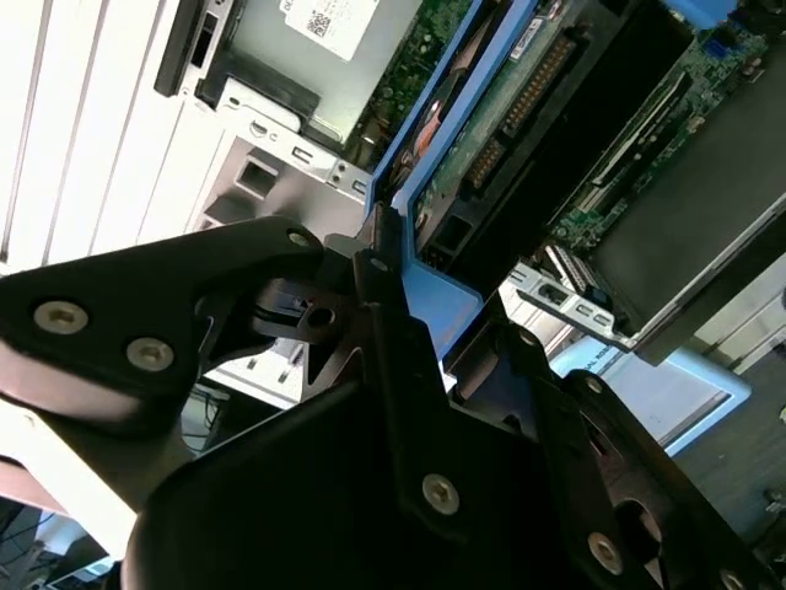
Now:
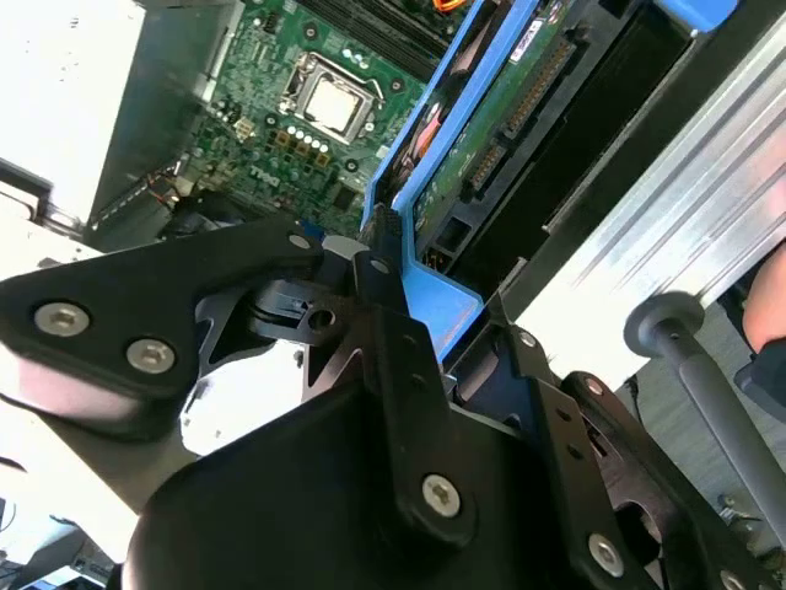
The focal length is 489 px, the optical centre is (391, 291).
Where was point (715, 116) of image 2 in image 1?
out of view
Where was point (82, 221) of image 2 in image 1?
[343, 138]
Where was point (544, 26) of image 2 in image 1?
moved
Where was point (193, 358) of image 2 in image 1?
on the gripper
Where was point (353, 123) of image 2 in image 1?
hidden
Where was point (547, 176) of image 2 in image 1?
moved
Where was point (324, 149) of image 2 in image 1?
hidden
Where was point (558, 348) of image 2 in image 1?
hidden
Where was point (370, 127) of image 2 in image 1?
hidden
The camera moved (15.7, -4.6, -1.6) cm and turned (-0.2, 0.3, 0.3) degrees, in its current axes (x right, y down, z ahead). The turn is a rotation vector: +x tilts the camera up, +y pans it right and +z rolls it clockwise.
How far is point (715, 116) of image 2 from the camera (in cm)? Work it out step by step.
In image 1: out of view, so can't triangulate
Depth ≈ 40.6 cm
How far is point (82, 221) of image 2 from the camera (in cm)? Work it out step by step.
In image 1: (343, 138)
Lens distortion: small
Without the rotation = (343, 138) rotated by (0.2, -0.3, -0.3) degrees = (340, 136)
Parallax in x = 340 - 82 = 258 px
Pixels from centre = 340 - 391 = -51 px
Depth = (focal length × move right - pixels from centre × move ahead) / parallax = (489 × 15.7 - (-51) × (-1.6)) / 258 = (7677.3 - 81.6) / 258 = 7595.7 / 258 = 29.4 cm
